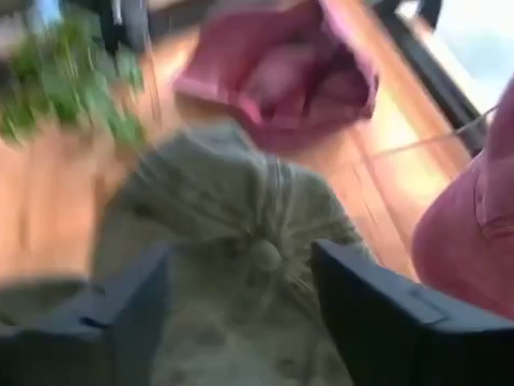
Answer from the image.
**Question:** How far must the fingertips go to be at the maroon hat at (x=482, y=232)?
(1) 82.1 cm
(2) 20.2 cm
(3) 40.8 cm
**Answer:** 2

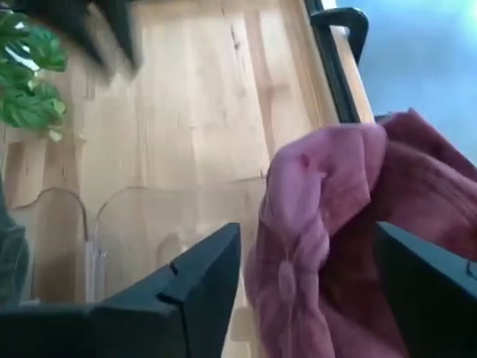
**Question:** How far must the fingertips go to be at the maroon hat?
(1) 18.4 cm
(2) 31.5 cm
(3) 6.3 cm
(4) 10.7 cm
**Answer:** 4

